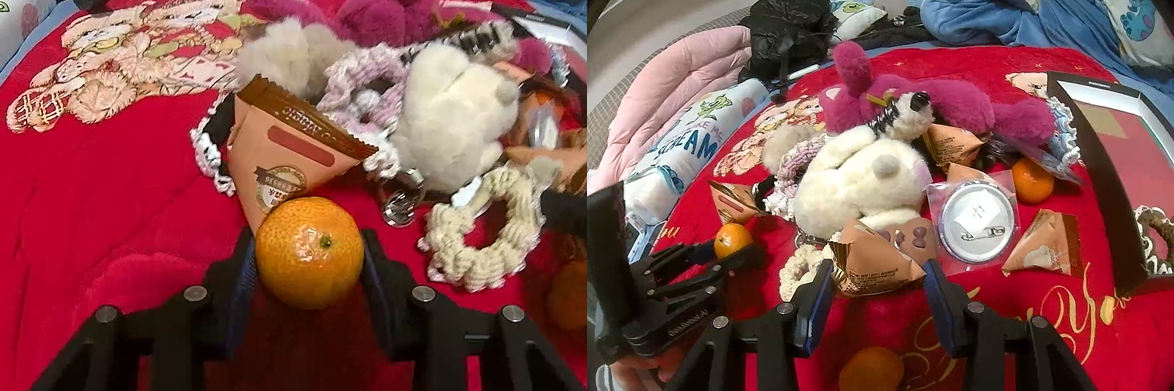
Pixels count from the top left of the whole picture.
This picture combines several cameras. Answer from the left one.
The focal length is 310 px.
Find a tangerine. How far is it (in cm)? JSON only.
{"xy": [309, 263], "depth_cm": 9.1}
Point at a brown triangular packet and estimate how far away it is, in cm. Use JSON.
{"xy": [287, 152], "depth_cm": 10.1}
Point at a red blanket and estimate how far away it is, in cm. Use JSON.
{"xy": [55, 192], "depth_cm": 14.3}
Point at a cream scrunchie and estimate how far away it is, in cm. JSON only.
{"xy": [483, 233], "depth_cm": 14.9}
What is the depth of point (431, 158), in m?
0.139
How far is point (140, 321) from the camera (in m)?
0.066
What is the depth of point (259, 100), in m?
0.096
